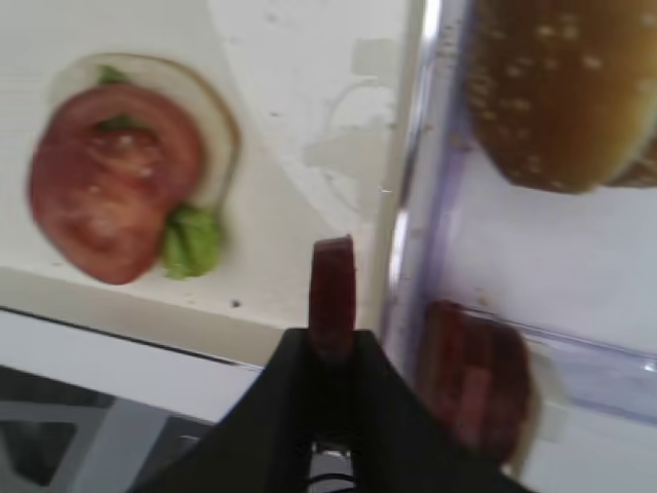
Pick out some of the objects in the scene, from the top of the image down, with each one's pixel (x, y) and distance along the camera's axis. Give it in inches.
- white tray: [320, 92], 8.4 in
- brown sesame bun: [563, 93], 4.6 in
- white tray: [575, 274], 8.7 in

